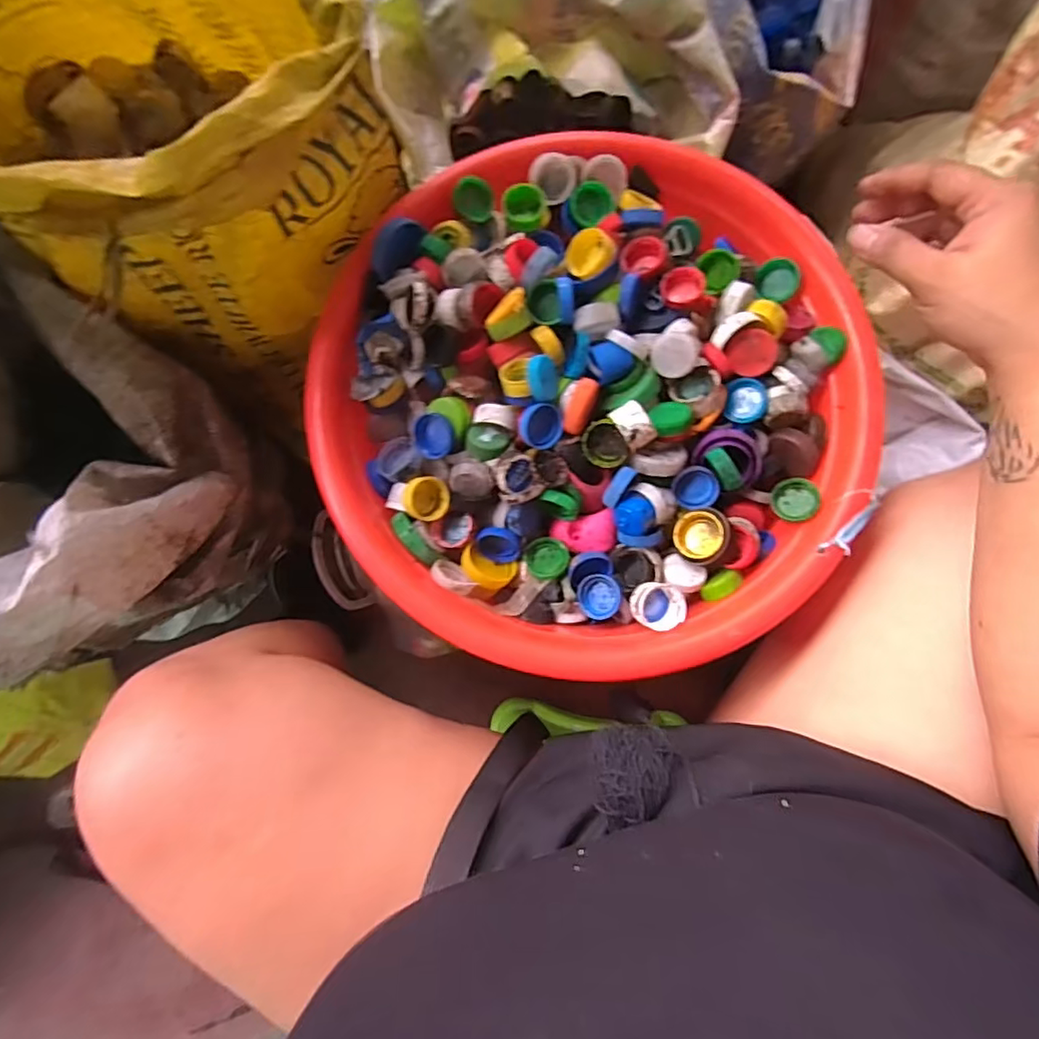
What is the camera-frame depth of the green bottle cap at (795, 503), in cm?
40.8
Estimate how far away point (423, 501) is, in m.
0.40
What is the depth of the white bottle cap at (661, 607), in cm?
39.7
